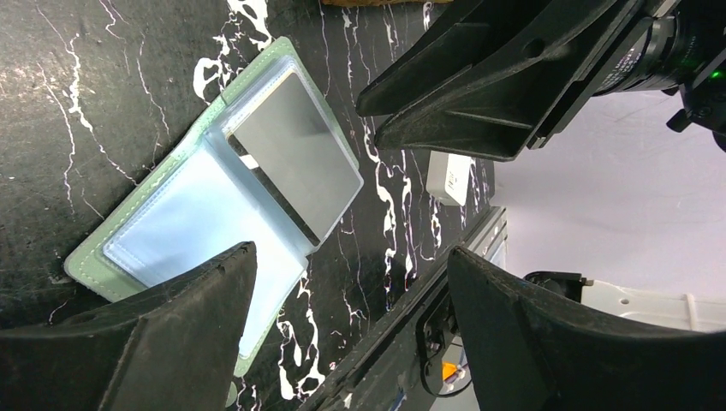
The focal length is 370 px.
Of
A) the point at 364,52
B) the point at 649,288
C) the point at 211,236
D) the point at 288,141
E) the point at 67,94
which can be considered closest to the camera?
the point at 67,94

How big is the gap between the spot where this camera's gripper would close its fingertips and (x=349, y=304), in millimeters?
148

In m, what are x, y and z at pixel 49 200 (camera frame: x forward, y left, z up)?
(0.128, 0.107, 0.003)

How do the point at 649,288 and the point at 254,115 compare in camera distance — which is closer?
the point at 254,115

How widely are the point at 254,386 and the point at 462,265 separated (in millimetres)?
148

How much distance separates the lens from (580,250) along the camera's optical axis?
0.642 m

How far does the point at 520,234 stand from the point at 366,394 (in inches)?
19.29

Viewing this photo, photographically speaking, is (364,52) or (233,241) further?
(364,52)

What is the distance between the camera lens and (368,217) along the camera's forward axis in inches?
11.99

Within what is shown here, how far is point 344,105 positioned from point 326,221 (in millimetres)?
96

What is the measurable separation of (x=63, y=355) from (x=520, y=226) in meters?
0.723

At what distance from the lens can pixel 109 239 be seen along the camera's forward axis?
0.446ft

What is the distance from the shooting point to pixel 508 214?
0.689 m

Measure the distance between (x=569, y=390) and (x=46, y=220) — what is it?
16.1cm

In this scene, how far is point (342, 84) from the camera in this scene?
0.879 ft

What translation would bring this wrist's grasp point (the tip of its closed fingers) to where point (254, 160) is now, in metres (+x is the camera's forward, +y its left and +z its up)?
(0.030, 0.047, 0.041)

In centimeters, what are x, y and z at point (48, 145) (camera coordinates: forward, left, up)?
(12.7, 10.7, 2.2)

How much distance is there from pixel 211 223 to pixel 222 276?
64 millimetres

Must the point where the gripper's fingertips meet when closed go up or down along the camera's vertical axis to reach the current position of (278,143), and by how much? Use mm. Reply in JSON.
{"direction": "up", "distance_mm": 51}

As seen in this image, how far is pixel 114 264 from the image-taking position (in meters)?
0.138

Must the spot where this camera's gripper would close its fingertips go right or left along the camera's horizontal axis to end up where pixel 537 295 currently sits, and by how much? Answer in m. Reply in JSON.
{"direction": "right", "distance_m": 0.047}

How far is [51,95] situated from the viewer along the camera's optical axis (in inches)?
5.00

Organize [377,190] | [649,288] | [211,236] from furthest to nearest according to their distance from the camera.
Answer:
1. [649,288]
2. [377,190]
3. [211,236]

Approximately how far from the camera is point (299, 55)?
23.0 cm

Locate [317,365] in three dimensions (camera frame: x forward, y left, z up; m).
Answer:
(0.255, 0.027, -0.108)

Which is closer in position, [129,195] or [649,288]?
[129,195]

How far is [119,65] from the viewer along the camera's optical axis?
0.475 feet
